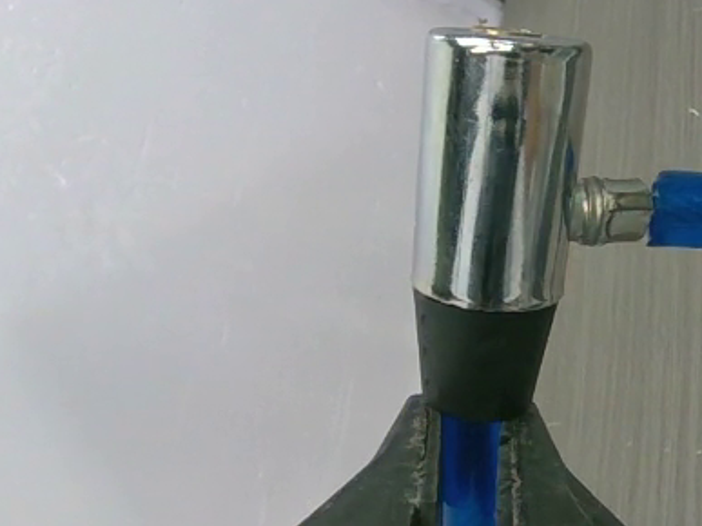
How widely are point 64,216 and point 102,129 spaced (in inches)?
3.44

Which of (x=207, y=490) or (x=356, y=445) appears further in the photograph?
(x=356, y=445)

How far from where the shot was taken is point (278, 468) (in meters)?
0.711

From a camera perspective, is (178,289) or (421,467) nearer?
(421,467)

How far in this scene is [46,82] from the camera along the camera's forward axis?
0.726m

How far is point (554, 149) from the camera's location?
0.111 m

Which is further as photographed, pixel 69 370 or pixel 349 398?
pixel 349 398

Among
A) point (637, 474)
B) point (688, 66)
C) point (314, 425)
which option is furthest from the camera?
point (314, 425)

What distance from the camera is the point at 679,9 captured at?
623 millimetres

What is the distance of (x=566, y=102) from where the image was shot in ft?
0.359

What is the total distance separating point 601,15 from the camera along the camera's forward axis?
736 mm

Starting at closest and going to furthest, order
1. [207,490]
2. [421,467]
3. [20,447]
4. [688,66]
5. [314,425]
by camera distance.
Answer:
[421,467]
[688,66]
[20,447]
[207,490]
[314,425]

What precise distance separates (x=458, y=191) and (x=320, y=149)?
71.3cm

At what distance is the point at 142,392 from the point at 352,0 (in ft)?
1.558

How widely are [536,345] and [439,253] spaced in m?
0.023

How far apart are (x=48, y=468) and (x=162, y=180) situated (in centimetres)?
26.4

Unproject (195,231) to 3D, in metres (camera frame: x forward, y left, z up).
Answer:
(0.742, 0.136, 0.027)

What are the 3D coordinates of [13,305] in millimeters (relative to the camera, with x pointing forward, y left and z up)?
(666, 262, -36)

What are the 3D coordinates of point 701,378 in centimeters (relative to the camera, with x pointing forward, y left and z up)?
(47.0, -22.3, -7.3)

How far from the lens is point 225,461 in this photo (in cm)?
69.5

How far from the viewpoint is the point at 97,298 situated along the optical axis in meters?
0.692

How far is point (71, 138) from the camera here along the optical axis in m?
0.721

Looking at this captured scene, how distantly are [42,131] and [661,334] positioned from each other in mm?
531
